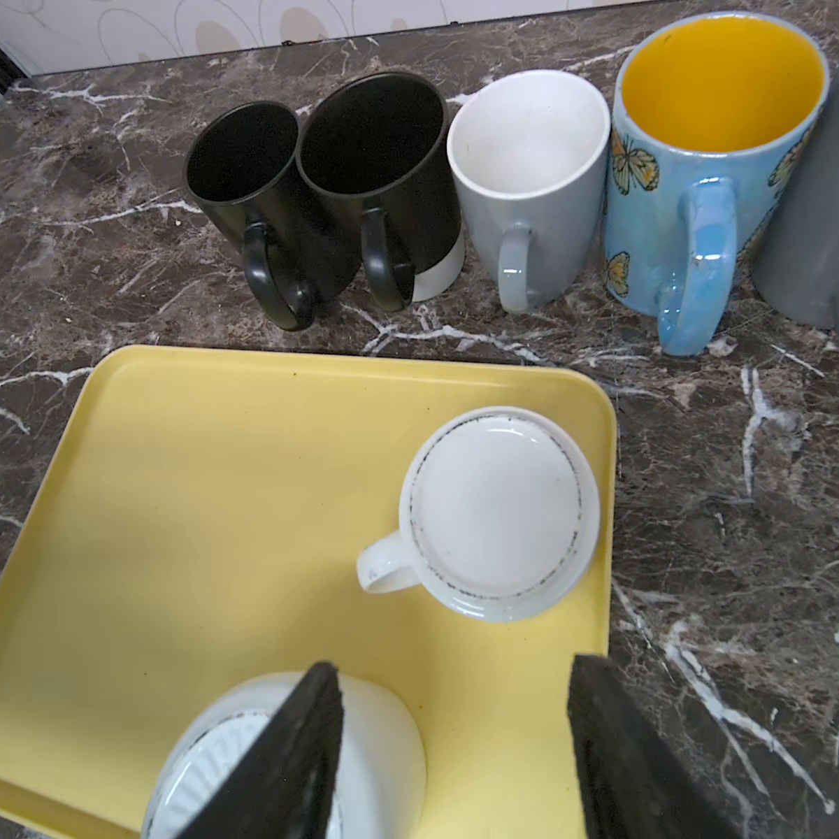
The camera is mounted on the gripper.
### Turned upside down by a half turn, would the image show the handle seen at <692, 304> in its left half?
yes

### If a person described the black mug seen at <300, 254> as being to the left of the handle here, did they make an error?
no

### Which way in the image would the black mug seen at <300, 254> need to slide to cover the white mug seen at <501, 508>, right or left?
right

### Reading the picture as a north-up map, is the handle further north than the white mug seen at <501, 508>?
yes

